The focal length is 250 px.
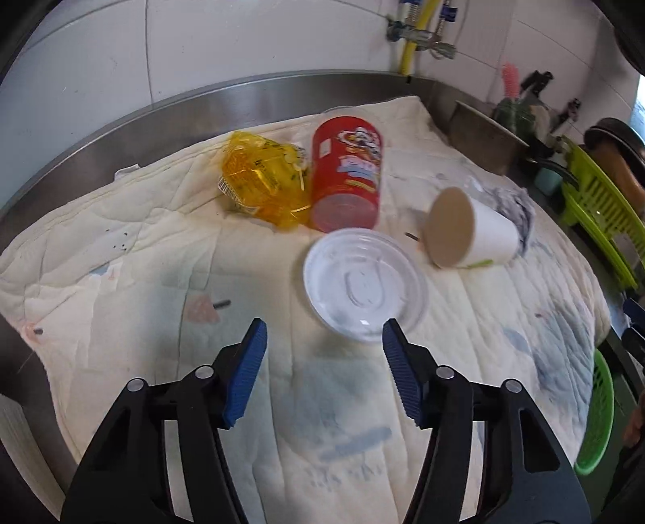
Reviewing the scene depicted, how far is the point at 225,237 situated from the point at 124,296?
106 mm

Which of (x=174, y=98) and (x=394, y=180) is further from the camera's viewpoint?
(x=394, y=180)

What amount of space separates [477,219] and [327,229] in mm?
129

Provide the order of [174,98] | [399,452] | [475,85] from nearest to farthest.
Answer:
1. [399,452]
2. [174,98]
3. [475,85]

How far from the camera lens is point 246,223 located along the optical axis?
0.222 m

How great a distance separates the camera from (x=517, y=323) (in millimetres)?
185

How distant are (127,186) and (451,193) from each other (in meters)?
0.288

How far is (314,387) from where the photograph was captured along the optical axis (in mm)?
141

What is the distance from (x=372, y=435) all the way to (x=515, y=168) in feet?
2.390

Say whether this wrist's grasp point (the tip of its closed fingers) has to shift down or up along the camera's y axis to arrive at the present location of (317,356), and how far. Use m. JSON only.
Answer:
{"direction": "down", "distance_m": 0.028}

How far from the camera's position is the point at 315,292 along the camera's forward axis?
18.4 centimetres

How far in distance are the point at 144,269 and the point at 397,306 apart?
0.211 metres

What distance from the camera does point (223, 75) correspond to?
0.191m

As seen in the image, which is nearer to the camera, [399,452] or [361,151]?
[399,452]

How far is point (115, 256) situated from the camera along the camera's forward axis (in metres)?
0.167

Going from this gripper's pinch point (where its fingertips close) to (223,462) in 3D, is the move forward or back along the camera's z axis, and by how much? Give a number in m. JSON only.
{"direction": "back", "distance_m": 0.088}

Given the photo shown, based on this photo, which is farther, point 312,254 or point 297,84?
point 297,84

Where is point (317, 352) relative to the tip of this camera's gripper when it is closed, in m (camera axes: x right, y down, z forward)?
(-0.004, 0.026, 0.026)

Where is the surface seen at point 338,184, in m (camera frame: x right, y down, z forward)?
(0.011, -0.058, 0.182)

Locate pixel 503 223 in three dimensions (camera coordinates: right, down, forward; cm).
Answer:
(16.5, -3.5, 18.5)

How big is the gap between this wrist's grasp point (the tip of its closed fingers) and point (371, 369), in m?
0.053

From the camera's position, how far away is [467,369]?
0.156 m

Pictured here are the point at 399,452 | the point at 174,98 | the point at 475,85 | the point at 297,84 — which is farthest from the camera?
the point at 475,85

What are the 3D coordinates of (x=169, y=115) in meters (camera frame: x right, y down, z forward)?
(-0.147, -0.138, 0.171)

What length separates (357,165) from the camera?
18.9 centimetres

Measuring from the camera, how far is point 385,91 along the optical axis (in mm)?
373

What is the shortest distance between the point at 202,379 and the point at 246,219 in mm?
177
